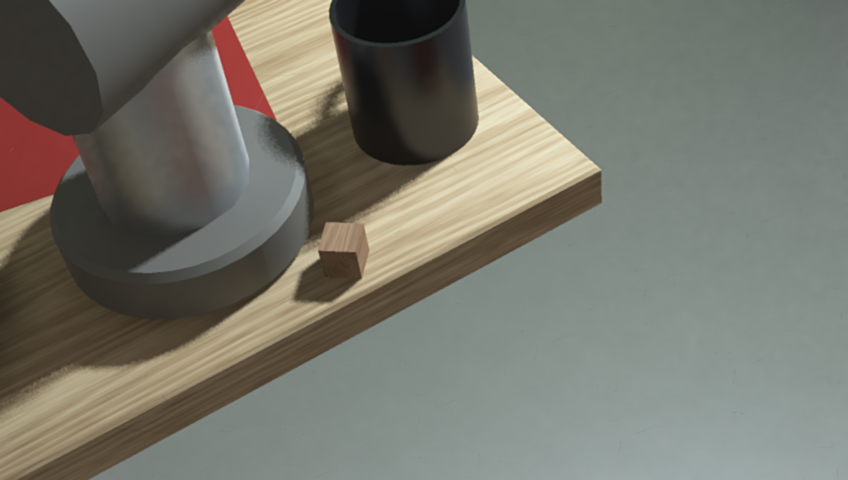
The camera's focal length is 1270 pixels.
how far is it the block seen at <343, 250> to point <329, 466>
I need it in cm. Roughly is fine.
108 cm
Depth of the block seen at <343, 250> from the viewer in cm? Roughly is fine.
65 cm
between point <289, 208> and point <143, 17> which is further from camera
point <289, 208>
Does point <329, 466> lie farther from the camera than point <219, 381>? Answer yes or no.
yes
